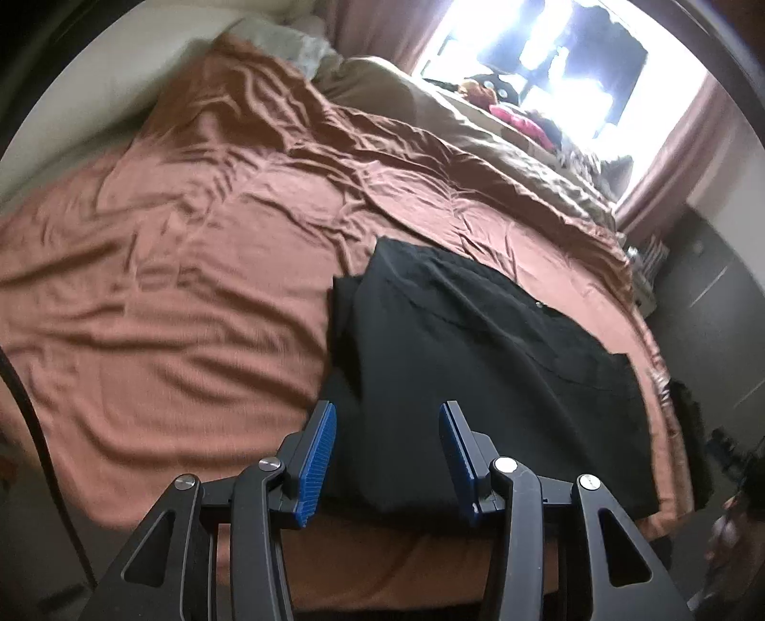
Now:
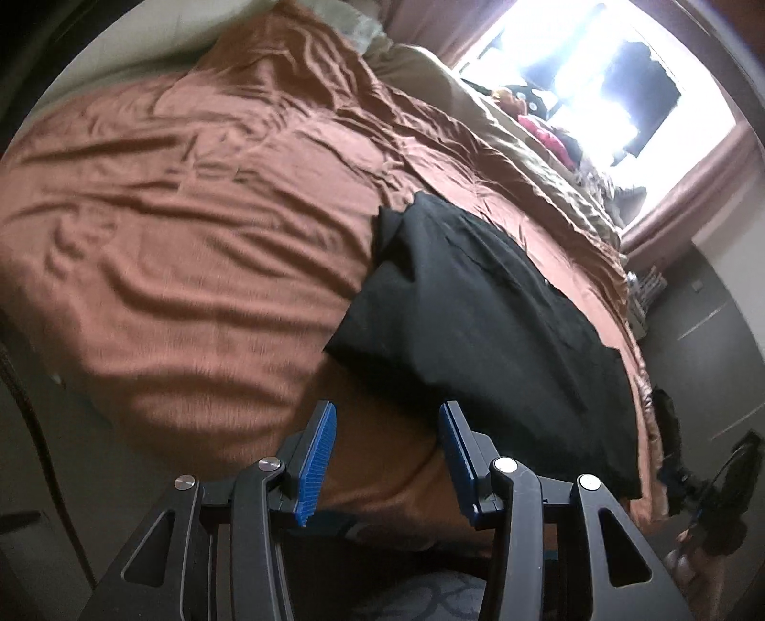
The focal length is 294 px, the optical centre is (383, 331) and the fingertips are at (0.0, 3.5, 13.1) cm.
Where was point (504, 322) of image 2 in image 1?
[486, 391]
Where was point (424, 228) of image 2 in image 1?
[381, 301]
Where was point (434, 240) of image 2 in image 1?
[394, 314]
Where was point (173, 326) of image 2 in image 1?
[147, 475]
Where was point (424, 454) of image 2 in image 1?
[402, 550]
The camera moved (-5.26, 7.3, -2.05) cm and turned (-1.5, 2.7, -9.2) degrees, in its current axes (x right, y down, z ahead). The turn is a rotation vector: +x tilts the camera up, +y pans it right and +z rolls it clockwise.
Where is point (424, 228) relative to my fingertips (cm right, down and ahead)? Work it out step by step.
Match in image 1: (381, 301)
Lens distortion: too large to triangulate
Depth by eye ~ 29.2 cm
Right of the camera ~ 4.3 cm
Down from the camera ~ -10.8 cm
Offset = (right, down, depth) - fingertips = (4.3, -10.8, 29.2) - (0.0, 3.5, 13.1) = (4.3, -14.3, 16.1) cm
Between the fingers? no
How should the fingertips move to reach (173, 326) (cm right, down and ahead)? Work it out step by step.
Match in image 1: (147, 475)
Lens distortion: too large to triangulate
Depth by eye ~ 15.1 cm
Right of the camera ~ -13.3 cm
Down from the camera ~ -0.3 cm
Offset = (right, down, depth) - fingertips = (-13.3, -0.3, 15.1) - (0.0, 3.5, 13.1) = (-13.3, -3.8, 2.0) cm
Between the fingers? no
